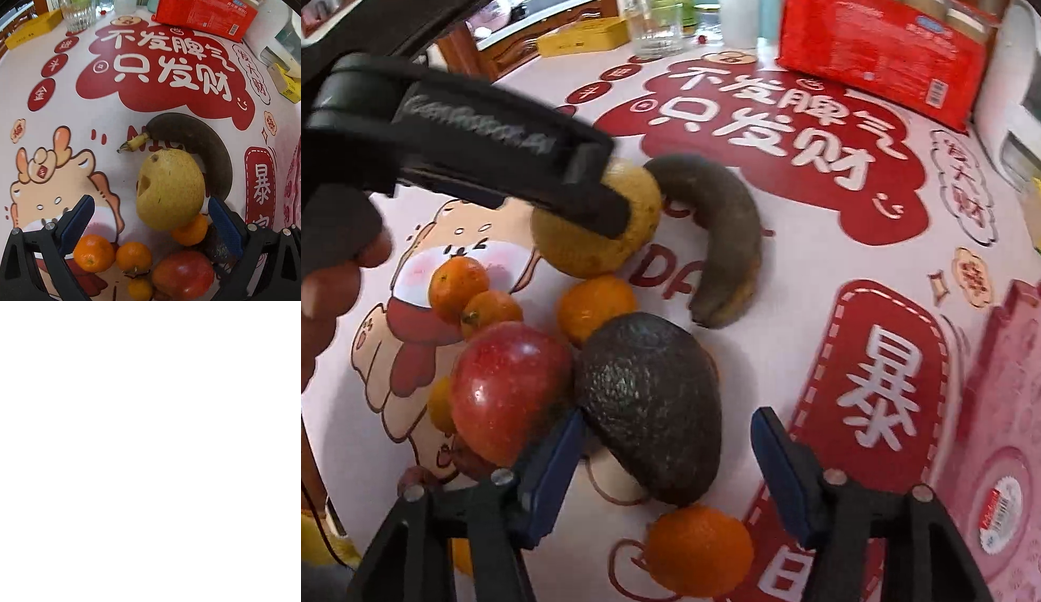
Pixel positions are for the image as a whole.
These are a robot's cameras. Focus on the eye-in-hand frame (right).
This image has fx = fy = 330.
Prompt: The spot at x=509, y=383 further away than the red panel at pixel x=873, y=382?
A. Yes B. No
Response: B

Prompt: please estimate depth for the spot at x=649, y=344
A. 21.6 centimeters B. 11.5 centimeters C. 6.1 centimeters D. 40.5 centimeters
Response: B

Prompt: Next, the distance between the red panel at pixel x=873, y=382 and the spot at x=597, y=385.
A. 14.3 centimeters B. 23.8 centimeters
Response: A

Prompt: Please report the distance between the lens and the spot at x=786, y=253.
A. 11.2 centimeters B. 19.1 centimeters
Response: B

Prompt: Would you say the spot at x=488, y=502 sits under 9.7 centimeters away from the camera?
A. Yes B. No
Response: A

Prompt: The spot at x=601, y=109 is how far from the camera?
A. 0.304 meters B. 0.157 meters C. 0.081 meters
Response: A

